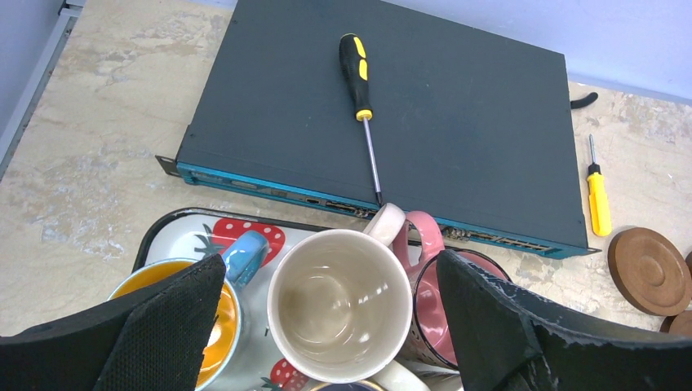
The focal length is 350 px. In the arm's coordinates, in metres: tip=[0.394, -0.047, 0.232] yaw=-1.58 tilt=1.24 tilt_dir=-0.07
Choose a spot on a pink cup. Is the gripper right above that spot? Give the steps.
Pink cup: at (428, 348)
Where the gripper would land: (299, 308)
Gap right in the image ≈ 0.079 m
Gap up in the image ≈ -0.035 m
Image right, in the arm's axes = (cos(yaw), sin(yaw)) = (cos(-1.58), sin(-1.58)) = (-0.009, -1.000)
Image up, in the arm's axes = (-sin(yaw), cos(yaw)) = (1.000, -0.009)
Move = gap right * image right + gap up * image up = 0.079 * (-0.009, -1.000) + (-0.035) * (1.000, -0.009) = (-0.036, -0.079) m
Goal = tip + move = (0.394, -0.047) + (-0.036, -0.079) = (0.358, -0.126) m
Length of the move = sqrt((-0.036)^2 + (-0.079)^2) = 0.087 m
Lined up (within 0.02 m)? 0.087 >= 0.02, so no
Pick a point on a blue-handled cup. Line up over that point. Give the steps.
Blue-handled cup: at (243, 257)
Where the gripper would land: (299, 308)
Gap right in the image ≈ -0.048 m
Gap up in the image ≈ 0.026 m
Image right, in the arm's axes = (cos(yaw), sin(yaw)) = (cos(-1.58), sin(-1.58)) = (-0.009, -1.000)
Image up, in the arm's axes = (-sin(yaw), cos(yaw)) = (1.000, -0.009)
Move = gap right * image right + gap up * image up = -0.048 * (-0.009, -1.000) + 0.026 * (1.000, -0.009) = (0.026, 0.048) m
Goal = tip + move = (0.394, -0.047) + (0.026, 0.048) = (0.420, 0.001) m
Length of the move = sqrt(0.026^2 + 0.048^2) = 0.055 m
Lined up before the move (within 0.02 m)? 0.055 >= 0.02, so no
